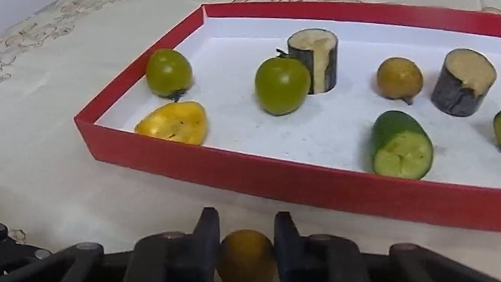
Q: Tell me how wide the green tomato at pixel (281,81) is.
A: 0.034 m
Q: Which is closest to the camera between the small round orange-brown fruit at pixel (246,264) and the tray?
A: the small round orange-brown fruit
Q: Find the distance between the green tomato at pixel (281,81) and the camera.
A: 0.236 m
